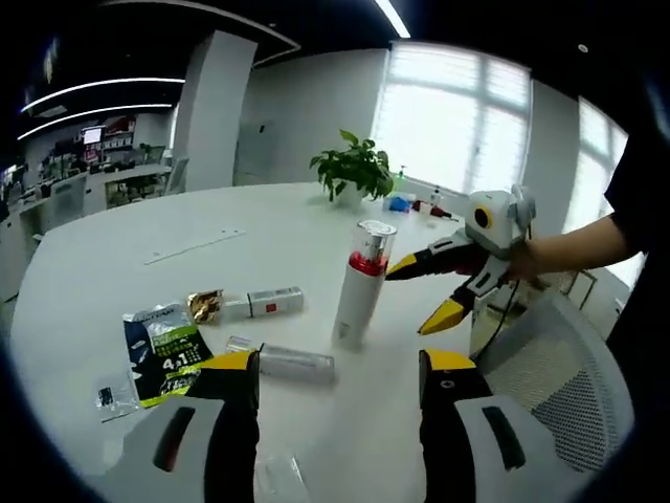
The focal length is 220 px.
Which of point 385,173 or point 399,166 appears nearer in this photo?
point 385,173

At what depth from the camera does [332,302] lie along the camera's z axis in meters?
0.371

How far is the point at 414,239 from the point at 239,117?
3.028m

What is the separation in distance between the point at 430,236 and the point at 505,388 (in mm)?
746

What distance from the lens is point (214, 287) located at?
33.5cm

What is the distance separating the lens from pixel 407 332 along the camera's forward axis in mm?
327

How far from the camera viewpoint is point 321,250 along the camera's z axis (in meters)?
0.548

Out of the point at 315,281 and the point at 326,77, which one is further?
the point at 326,77

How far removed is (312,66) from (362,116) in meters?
1.315

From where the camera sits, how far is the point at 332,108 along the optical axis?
248.8cm

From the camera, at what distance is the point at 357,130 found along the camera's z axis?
2419 mm

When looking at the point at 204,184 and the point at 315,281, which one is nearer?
the point at 315,281

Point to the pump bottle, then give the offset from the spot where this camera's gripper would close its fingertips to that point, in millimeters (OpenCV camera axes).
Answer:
[361,283], offset (27, -15, 112)

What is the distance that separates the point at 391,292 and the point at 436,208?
1.121m

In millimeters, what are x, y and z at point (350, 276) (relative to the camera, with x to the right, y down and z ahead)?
(12, 28, 243)

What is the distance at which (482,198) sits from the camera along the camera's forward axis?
0.205 meters

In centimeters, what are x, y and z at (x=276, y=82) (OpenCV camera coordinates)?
(-103.9, -280.7, 279.7)

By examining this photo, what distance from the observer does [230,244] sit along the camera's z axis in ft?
1.591
